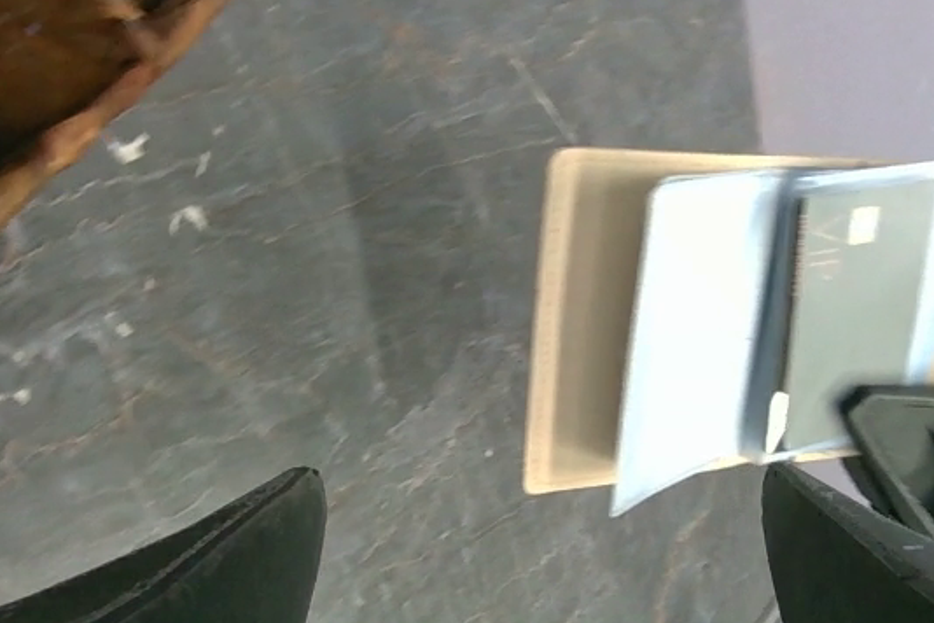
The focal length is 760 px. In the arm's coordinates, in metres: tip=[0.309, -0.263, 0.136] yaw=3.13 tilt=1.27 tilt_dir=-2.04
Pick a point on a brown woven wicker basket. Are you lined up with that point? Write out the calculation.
Brown woven wicker basket: pixel (41, 44)
Spot straight below the gripper: (187, 491)
Offset right in the image ≈ -0.067 m
Offset up in the image ≈ 0.087 m
Image right, in the arm's axes = (cos(yaw), sin(yaw)) = (cos(3.13), sin(3.13)) = (-1.000, 0.012)
Image up, in the arm's axes = (-sin(yaw), cos(yaw)) = (-0.012, -1.000)
Move = offset right × image right + offset up × image up = -0.067 × (-1.000, 0.012) + 0.087 × (-0.012, -1.000) = (0.066, -0.088) m
Goal = tip + move = (0.309, -0.263) + (0.066, -0.088) = (0.375, -0.351) m
Length of the move = √(0.066² + (-0.088)²) = 0.110 m
Lined up (within 0.02 m)? 0.110 ≥ 0.02, so no
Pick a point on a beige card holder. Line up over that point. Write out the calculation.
Beige card holder: pixel (602, 177)
Spot straight below the gripper: (187, 491)
Offset right in the image ≈ 0.038 m
Offset up in the image ≈ 0.079 m
Image right, in the arm's axes = (cos(yaw), sin(yaw)) = (cos(3.13), sin(3.13)) = (-1.000, 0.012)
Image up, in the arm's axes = (-sin(yaw), cos(yaw)) = (-0.012, -1.000)
Move = offset right × image right + offset up × image up = 0.038 × (-1.000, 0.012) + 0.079 × (-0.012, -1.000) = (-0.039, -0.079) m
Goal = tip + move = (0.309, -0.263) + (-0.039, -0.079) = (0.270, -0.342) m
Length of the move = √((-0.039)² + (-0.079)²) = 0.088 m
Already lined up (within 0.02 m)? 0.088 ≥ 0.02, so no
